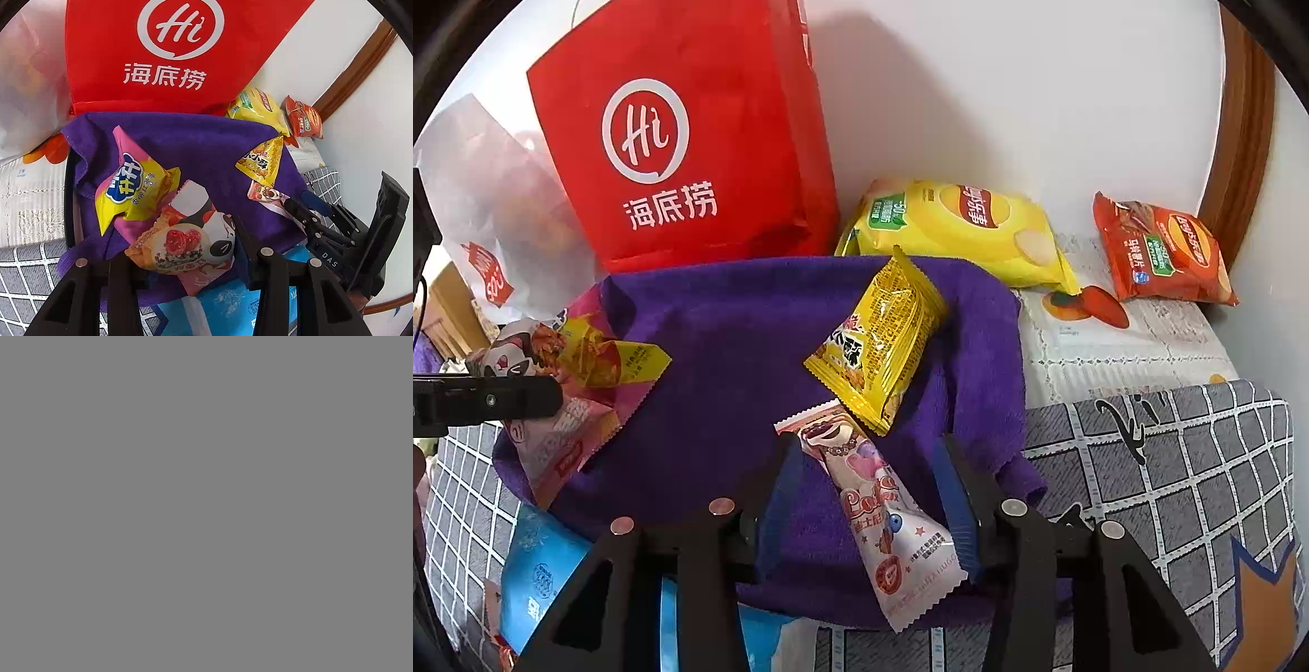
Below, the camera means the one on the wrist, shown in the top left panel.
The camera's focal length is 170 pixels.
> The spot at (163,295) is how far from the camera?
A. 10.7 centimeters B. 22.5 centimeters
A
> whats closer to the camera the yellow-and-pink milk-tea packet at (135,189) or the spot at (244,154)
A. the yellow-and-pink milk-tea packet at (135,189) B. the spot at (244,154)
A
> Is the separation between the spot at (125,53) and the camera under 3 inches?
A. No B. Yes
A
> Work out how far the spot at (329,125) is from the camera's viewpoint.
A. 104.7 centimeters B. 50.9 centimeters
B
